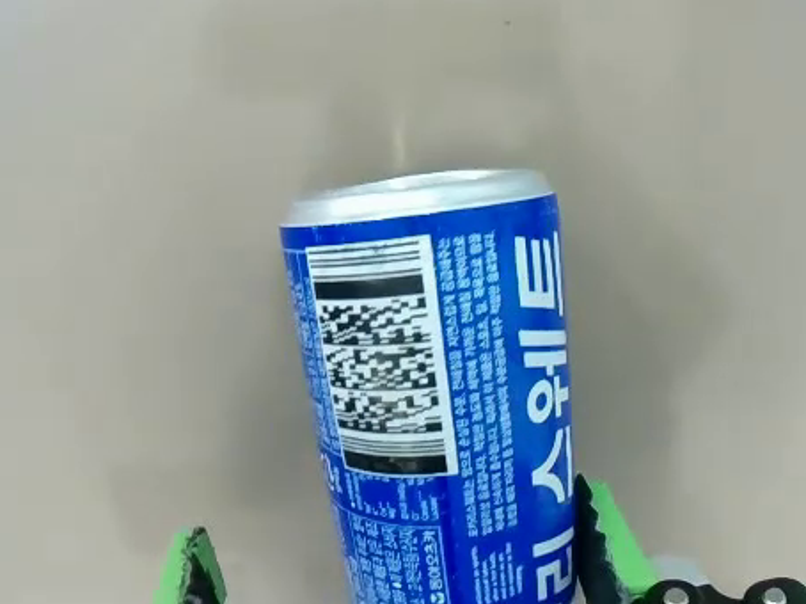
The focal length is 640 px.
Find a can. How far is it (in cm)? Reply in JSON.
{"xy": [444, 476], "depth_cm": 10.8}
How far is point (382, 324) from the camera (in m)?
0.103
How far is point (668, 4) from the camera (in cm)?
13.8
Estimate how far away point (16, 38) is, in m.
0.133
